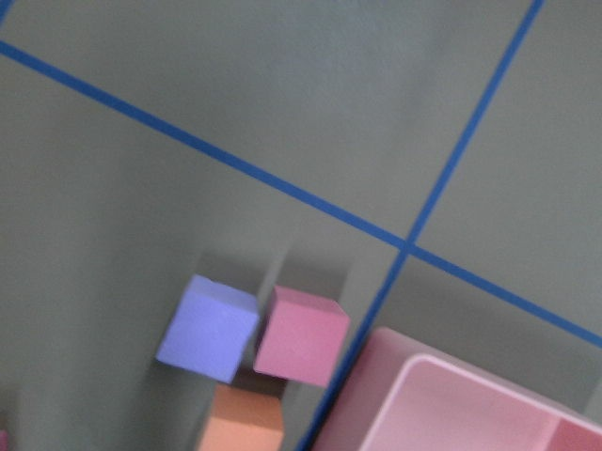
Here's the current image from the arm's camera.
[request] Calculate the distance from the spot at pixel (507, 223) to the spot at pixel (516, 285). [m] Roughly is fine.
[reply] About 0.06 m apart.
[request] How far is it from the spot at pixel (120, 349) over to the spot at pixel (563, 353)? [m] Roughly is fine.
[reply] I'd say 0.43 m.
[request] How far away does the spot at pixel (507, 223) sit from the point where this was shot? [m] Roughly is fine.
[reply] Approximately 0.42 m.
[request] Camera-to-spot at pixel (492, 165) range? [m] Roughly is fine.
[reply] Its depth is about 0.40 m.
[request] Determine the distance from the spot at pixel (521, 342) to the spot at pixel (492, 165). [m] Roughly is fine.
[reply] approx 0.18 m
